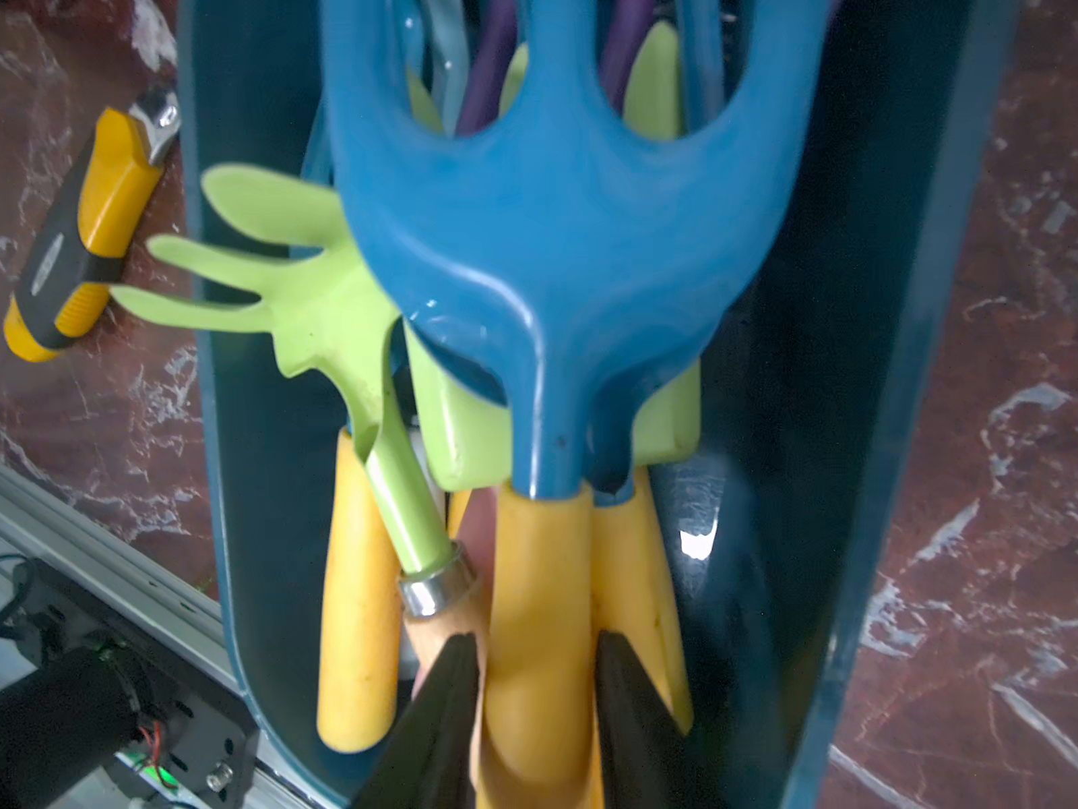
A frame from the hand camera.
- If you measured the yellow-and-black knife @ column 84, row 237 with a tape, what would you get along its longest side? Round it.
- 14 cm
